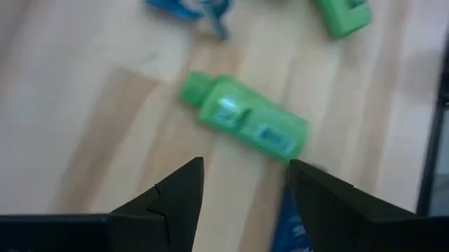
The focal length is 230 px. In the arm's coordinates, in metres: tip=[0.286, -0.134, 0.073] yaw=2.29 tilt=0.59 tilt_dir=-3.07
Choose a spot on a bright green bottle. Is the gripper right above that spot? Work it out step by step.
Bright green bottle: at (236, 109)
Where the gripper would land: (205, 162)
Error right in the image ≈ 0.013 m
Error up in the image ≈ 0.036 m
Image right, in the arm's axes = (cos(yaw), sin(yaw)) = (cos(2.29), sin(2.29)) = (-0.659, 0.752)
Image up, in the arm's axes = (-sin(yaw), cos(yaw)) = (-0.752, -0.659)
Move = error right × image right + error up × image up = 0.013 × (-0.659, 0.752) + 0.036 × (-0.752, -0.659) = (-0.036, -0.014) m
New position = tip + move = (0.286, -0.134) + (-0.036, -0.014) = (0.250, -0.148) m
Length of the move = √((-0.036)² + (-0.014)²) = 0.039 m
Lined up (within 0.02 m)? 0.039 ≥ 0.02, so no
